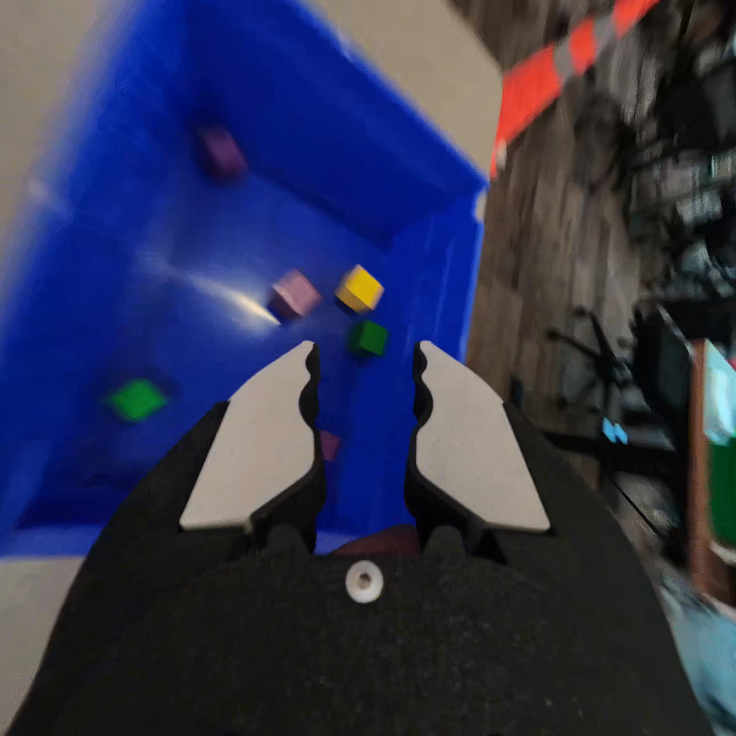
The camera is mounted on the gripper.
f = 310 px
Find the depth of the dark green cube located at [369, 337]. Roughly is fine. About 10 in
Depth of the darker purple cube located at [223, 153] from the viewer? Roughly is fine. About 8 in
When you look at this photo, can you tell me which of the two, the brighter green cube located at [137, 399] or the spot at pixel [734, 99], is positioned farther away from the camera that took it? The spot at pixel [734, 99]
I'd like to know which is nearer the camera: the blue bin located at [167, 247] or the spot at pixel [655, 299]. The blue bin located at [167, 247]
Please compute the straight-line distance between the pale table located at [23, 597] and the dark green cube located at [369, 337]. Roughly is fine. About 10 in
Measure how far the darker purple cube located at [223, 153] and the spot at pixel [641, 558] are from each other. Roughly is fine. About 130 in
